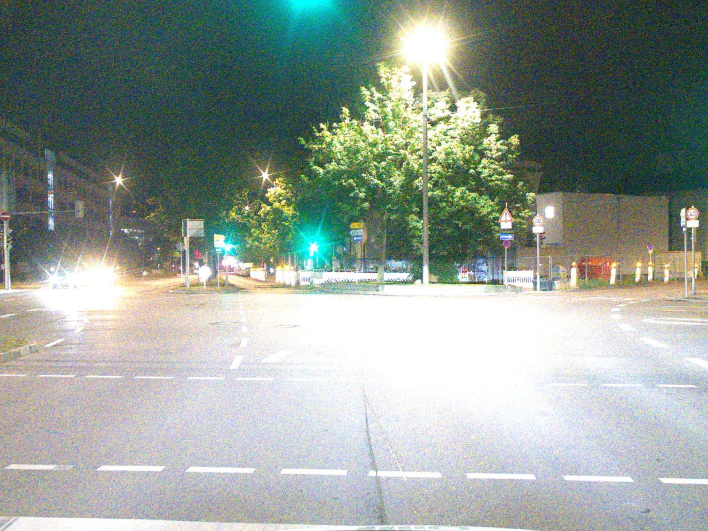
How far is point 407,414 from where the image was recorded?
737 cm

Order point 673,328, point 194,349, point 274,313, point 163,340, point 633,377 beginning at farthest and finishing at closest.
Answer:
point 274,313 → point 673,328 → point 163,340 → point 194,349 → point 633,377

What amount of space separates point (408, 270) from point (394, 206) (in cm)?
1467

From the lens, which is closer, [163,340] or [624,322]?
[163,340]

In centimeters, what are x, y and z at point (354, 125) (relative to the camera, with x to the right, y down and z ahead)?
(1, -785, 4181)

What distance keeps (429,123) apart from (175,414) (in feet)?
124

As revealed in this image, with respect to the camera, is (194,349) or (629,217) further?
(629,217)

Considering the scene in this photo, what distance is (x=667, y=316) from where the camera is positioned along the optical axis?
19.1m

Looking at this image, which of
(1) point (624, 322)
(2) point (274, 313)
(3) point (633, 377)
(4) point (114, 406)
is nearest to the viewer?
(4) point (114, 406)

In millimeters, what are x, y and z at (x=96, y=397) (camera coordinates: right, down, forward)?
(-3015, 1469, 8471)

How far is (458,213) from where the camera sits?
4390 cm

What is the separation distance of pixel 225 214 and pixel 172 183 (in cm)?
1369

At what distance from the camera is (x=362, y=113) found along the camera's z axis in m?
42.4

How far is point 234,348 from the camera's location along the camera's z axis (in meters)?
13.3

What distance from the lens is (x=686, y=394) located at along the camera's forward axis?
8420 millimetres

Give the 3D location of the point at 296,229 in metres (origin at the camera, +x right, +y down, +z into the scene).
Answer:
(-4.52, -2.70, 56.75)

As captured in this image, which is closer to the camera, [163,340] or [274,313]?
[163,340]

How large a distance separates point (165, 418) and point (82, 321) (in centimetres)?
1438

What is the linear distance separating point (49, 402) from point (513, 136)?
4040 cm

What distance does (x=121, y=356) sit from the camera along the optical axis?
12.1 meters

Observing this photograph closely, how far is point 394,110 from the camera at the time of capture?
4054 cm

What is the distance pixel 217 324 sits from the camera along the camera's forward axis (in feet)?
62.0

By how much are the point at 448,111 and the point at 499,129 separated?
6.03 m
